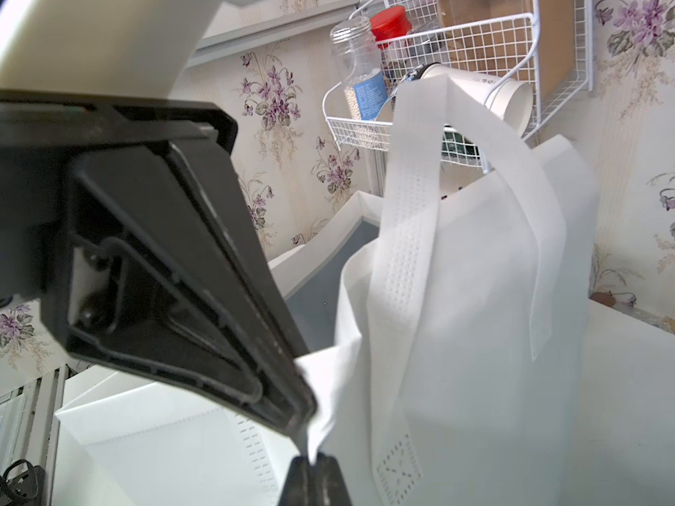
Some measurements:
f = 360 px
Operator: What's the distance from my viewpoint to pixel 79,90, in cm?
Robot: Approx. 9.3 cm
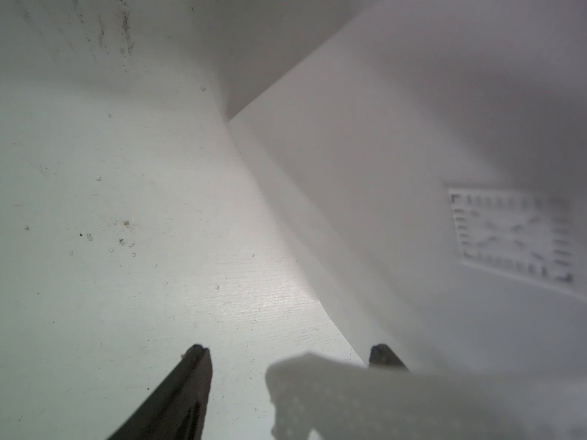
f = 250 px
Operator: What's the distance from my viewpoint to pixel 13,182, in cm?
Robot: Approx. 17.0 cm
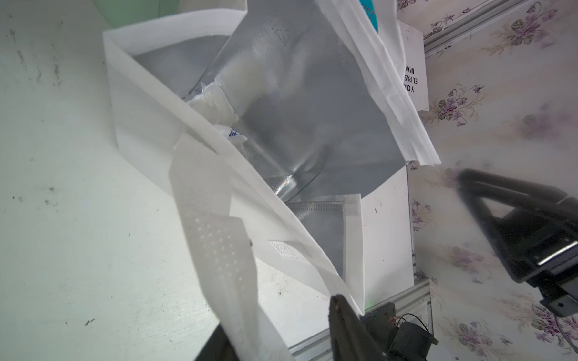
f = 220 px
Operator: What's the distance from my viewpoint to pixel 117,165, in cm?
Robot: Approx. 30.5 cm
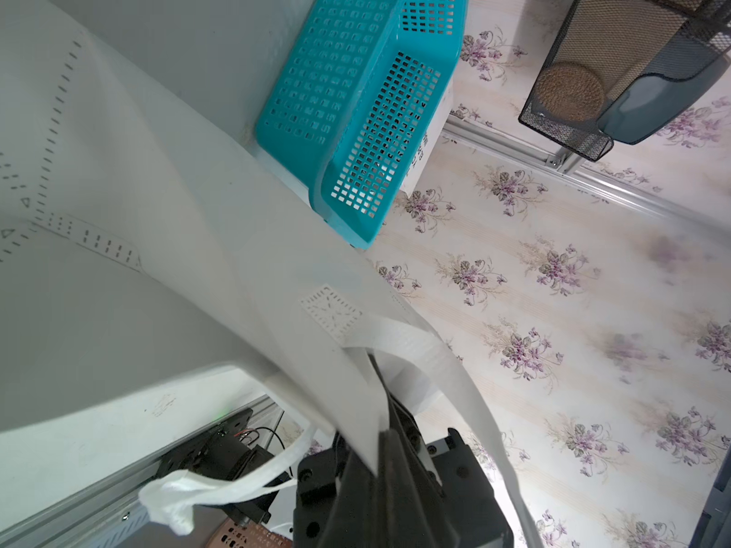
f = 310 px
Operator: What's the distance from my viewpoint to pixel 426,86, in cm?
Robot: Approx. 49.4 cm
